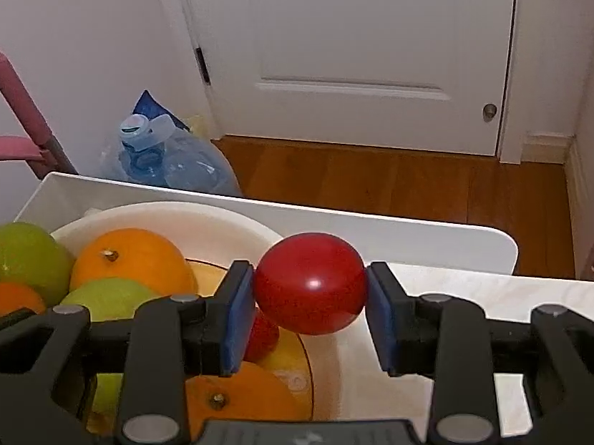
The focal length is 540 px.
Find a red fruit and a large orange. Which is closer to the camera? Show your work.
Red fruit: pixel (312, 277), depth ≈ 11.9 cm
Large orange: pixel (141, 255), depth ≈ 23.2 cm
Depths: 11.9 < 23.2
Closer: red fruit
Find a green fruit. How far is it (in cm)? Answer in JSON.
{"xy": [18, 252], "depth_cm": 20.6}
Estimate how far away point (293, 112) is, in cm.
142.3
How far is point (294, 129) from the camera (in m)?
1.462
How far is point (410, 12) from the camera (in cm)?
112.2
